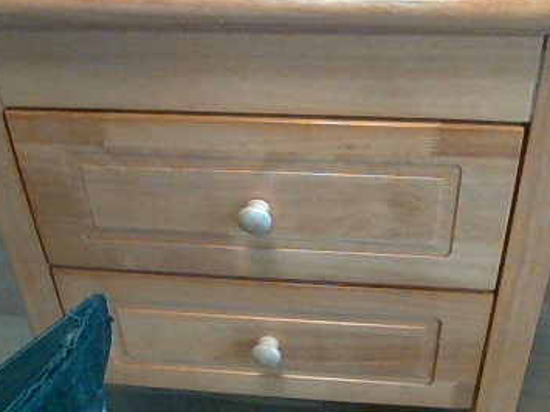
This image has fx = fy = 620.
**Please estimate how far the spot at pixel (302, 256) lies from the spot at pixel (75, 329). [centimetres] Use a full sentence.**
The real-world distance between the spot at pixel (302, 256) and the spot at pixel (75, 329) is approximately 40.5cm.

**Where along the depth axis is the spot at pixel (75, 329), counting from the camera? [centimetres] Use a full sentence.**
Seen from the camera, the spot at pixel (75, 329) lies at a depth of 8.9cm.

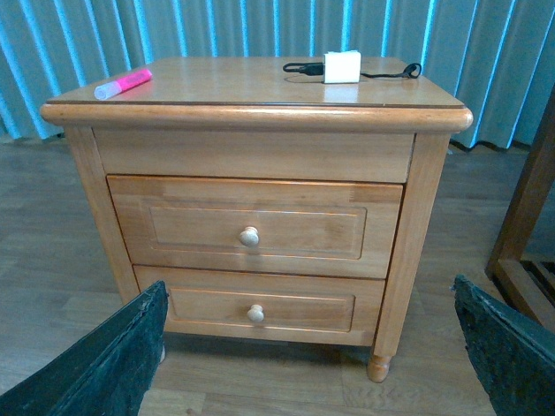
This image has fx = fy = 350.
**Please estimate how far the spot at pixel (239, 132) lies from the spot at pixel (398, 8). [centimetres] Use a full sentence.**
The real-world distance between the spot at pixel (239, 132) and the spot at pixel (398, 8) is approximately 122.8cm.

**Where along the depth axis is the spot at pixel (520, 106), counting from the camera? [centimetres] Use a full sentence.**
Seen from the camera, the spot at pixel (520, 106) lies at a depth of 136.4cm.

